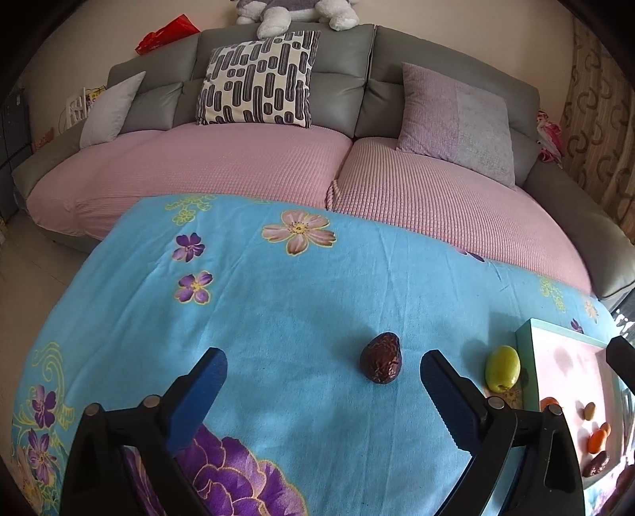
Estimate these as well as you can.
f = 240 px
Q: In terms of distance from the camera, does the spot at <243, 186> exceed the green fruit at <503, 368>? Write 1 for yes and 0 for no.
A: 1
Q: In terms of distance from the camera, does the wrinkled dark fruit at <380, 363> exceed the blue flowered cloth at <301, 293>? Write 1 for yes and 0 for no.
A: 0
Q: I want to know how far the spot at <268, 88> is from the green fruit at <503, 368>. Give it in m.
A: Around 0.813 m, point to point.
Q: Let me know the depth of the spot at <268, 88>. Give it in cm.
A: Its depth is about 53.9 cm.
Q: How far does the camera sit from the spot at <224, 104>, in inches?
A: Looks like 21.8 in.
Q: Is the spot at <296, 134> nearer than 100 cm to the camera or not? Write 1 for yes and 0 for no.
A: 1
